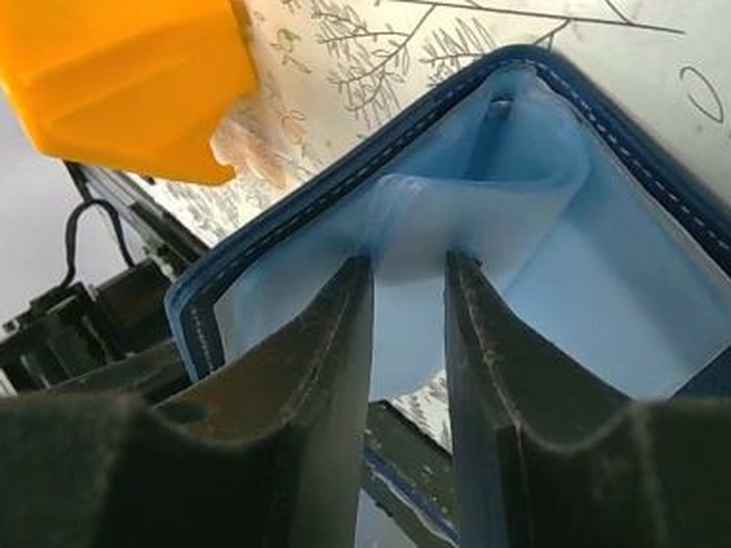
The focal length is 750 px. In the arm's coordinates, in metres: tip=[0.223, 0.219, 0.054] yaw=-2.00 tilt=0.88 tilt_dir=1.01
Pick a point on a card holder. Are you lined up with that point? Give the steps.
Card holder: pixel (514, 167)
Where the gripper would land if it went straight down: (427, 260)
Error right in the image ≈ -0.007 m (as if seen from straight overhead; perspective puts the point's pixel right of the landing spot)
Error up in the image ≈ 0.003 m
Image right, in the arm's axes = (cos(yaw), sin(yaw)) = (cos(-2.00), sin(-2.00)) = (-0.416, -0.909)
Image up, in the arm's axes = (-sin(yaw), cos(yaw)) = (0.909, -0.416)
Move = error right × image right + error up × image up = -0.007 × (-0.416, -0.909) + 0.003 × (0.909, -0.416) = (0.006, 0.005) m
Target = tip + move = (0.223, 0.219) + (0.006, 0.005) = (0.229, 0.224) m
Distance to move = √(0.006² + 0.005²) = 0.008 m
Lined up (within 0.02 m)? 0.008 < 0.02, so yes
